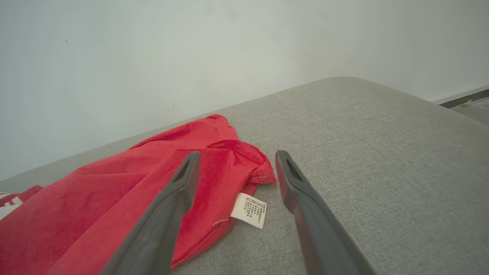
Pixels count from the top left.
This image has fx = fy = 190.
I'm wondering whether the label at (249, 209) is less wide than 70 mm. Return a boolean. True
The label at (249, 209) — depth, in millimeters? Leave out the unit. 181
